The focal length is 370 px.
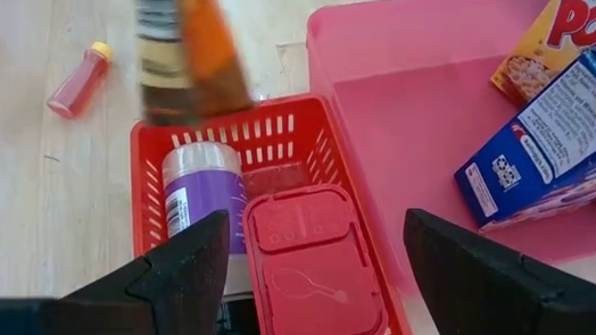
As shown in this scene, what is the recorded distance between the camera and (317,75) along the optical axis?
23.3cm

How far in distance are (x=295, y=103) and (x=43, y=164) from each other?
18.2cm

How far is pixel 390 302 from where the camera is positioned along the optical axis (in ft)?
0.52

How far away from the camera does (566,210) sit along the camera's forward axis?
243 millimetres

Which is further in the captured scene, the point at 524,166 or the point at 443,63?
the point at 443,63

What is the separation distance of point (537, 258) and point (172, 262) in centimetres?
24.6

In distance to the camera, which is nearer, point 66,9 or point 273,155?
point 273,155

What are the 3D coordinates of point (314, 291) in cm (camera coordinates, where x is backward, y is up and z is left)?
(-13.9, -4.6, -0.6)

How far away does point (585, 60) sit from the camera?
155 mm

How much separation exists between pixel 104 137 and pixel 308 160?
0.15m

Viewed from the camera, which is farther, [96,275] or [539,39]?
[539,39]

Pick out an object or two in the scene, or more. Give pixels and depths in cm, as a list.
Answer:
- purple-labelled jar (199, 192): 19.3 cm
- red basket (160, 159): 21.1 cm
- red box (306, 261): 14.3 cm

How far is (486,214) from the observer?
0.760 ft

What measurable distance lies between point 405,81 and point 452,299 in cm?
24.8

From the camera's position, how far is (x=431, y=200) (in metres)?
0.26

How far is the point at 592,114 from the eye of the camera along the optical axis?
0.526 ft

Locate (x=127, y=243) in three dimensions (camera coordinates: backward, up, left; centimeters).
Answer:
(-22.6, -4.8, 10.7)

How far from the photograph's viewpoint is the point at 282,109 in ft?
0.71
